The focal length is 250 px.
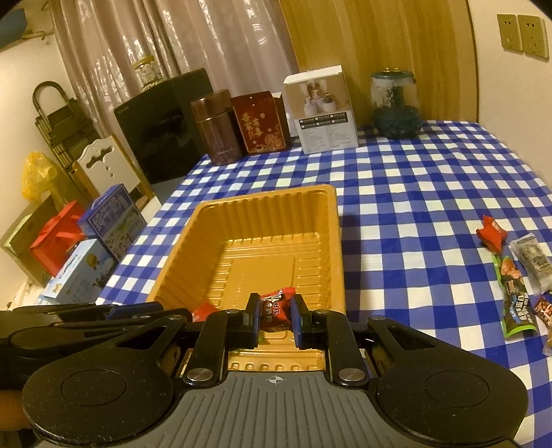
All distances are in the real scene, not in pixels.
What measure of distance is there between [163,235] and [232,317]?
17.26 inches

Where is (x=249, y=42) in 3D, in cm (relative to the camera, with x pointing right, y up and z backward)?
(-14.5, 113.5, -117.6)

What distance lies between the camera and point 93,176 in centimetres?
111.8

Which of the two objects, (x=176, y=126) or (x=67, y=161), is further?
(x=67, y=161)

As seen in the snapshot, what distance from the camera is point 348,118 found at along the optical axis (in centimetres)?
50.6

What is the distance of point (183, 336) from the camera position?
83 millimetres

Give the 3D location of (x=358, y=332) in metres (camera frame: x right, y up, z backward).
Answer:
(0.030, -0.033, -0.085)

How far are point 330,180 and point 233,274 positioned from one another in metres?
0.257

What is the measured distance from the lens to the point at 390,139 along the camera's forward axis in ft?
1.776

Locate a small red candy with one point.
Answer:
(276, 303)

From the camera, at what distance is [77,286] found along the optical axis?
2.143 feet

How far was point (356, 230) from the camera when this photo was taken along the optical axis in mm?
355

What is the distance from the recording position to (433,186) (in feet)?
1.242

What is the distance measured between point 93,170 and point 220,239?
1.209 m

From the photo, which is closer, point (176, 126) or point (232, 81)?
point (176, 126)

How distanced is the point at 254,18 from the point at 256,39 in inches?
5.56

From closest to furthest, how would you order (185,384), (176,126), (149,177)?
(185,384), (176,126), (149,177)

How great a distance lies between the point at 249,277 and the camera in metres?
0.345
